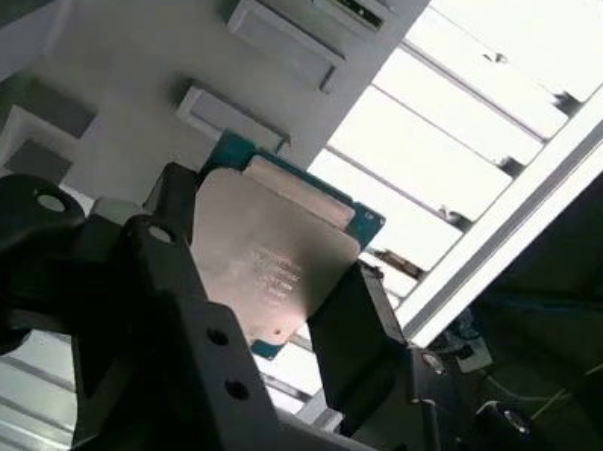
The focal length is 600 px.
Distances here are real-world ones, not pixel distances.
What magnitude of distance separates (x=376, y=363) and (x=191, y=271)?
0.163 ft

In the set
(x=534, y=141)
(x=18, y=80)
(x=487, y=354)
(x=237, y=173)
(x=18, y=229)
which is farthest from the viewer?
(x=487, y=354)

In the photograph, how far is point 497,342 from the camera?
1418mm

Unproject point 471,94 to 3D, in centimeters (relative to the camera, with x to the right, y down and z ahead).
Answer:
(8.5, -6.6, 32.0)

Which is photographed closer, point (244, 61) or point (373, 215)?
point (373, 215)

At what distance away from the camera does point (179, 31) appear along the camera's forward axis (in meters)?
0.29

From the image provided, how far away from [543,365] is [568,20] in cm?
129.8

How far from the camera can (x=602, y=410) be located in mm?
1463

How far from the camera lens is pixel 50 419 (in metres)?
0.41

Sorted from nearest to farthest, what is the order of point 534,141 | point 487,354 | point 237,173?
point 237,173 → point 534,141 → point 487,354

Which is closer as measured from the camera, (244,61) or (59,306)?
(59,306)

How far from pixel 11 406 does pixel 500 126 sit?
1.196 feet

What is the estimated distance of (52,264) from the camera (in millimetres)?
95

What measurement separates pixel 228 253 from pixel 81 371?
0.05m

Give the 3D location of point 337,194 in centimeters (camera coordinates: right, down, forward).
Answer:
(0.8, -0.7, 14.3)

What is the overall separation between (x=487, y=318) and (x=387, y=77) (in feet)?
3.81

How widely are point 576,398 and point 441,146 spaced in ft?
4.52

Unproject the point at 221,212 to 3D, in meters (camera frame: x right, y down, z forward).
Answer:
(-0.018, -0.003, 0.138)

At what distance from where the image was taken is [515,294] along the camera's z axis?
4.270ft

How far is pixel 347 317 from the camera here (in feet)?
0.47

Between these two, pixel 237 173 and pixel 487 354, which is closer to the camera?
pixel 237 173

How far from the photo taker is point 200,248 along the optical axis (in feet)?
0.46

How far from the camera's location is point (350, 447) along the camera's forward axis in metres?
0.09
